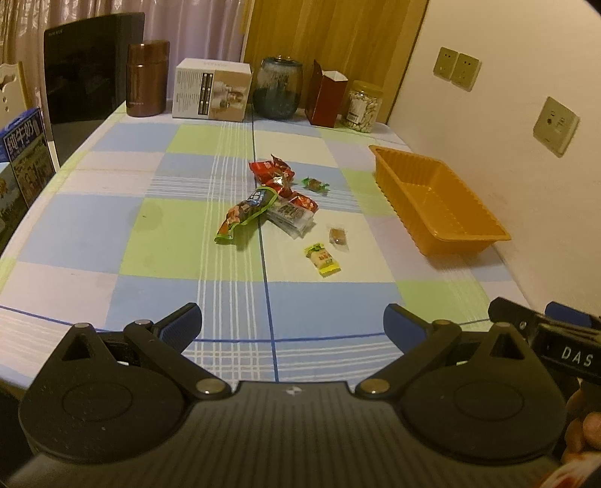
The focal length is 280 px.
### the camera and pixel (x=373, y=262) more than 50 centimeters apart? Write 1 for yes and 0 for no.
0

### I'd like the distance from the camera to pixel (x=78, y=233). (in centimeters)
30 centimeters

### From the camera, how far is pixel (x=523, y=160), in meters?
0.39 meters

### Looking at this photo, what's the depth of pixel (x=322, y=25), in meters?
0.62 meters

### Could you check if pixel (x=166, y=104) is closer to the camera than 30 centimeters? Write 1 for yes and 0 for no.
0

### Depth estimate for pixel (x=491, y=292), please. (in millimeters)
378 millimeters

